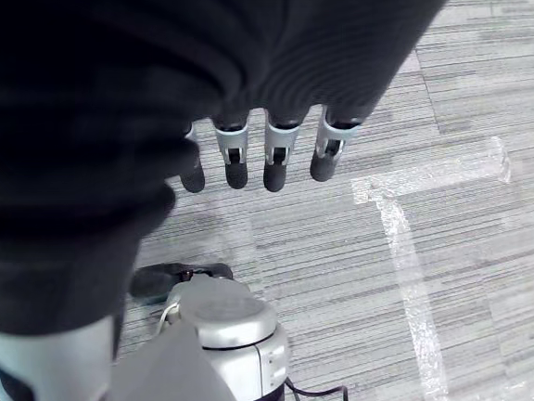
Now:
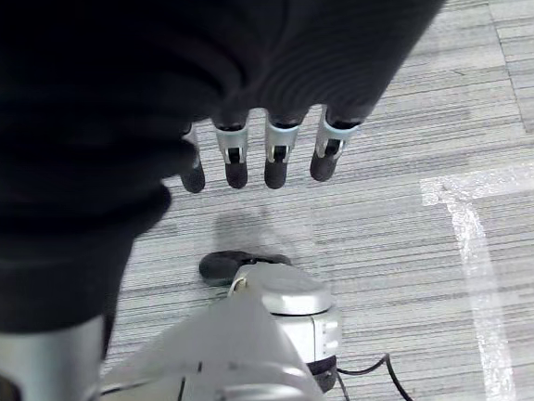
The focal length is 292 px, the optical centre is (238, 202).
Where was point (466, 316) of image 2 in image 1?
[398, 307]
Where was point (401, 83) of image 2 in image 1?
hidden
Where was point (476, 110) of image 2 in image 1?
[398, 113]
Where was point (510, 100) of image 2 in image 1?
[426, 103]
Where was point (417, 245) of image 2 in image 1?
[351, 242]
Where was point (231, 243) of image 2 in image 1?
[168, 255]
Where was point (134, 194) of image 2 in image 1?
on the gripper
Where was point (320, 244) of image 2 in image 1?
[261, 248]
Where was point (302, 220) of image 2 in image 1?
[243, 225]
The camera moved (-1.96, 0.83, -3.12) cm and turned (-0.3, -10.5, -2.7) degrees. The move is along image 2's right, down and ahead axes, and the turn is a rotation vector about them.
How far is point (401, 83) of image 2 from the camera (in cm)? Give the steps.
Same point in image 1: hidden, so can't triangulate
Depth ≈ 61.8 cm
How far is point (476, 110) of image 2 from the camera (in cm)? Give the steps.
Same point in image 1: (398, 113)
Lens distortion: small
Without the rotation = (398, 113) rotated by (0.3, 10.5, 2.7) degrees = (482, 109)
Parallax in x = 482 - 476 = 6 px, too small to triangulate
Depth ≈ 59.8 cm
